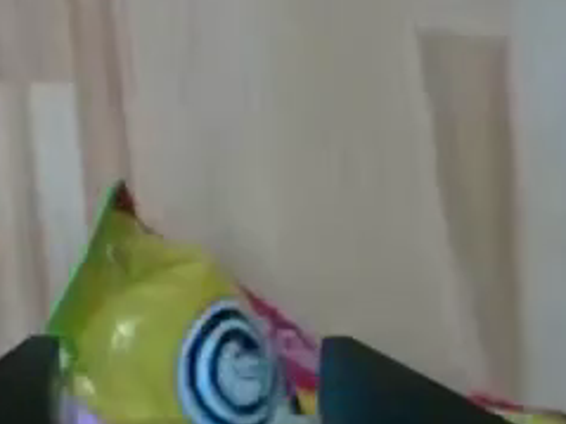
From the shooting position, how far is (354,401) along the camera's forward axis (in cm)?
9.6

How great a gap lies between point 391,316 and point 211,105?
0.064 m

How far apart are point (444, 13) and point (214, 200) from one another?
0.294ft

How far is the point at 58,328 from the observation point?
0.383ft

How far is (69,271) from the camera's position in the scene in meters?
0.139

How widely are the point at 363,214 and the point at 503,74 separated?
0.065m

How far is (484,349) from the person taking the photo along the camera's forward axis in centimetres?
19.8

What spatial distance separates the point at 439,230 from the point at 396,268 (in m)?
0.017

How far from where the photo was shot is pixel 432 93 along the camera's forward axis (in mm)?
204

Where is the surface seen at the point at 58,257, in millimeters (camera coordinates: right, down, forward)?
(-42, 8, 138)

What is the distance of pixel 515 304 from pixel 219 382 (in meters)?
0.109

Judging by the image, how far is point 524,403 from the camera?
203 mm

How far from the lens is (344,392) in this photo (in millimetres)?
99

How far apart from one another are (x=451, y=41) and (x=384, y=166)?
0.044 m

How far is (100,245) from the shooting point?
126 millimetres

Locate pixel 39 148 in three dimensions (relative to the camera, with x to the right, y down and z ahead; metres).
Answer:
(-0.046, -0.012, 0.140)

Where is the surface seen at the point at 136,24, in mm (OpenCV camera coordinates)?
(-31, -39, 157)

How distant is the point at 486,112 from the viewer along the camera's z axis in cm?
21.4
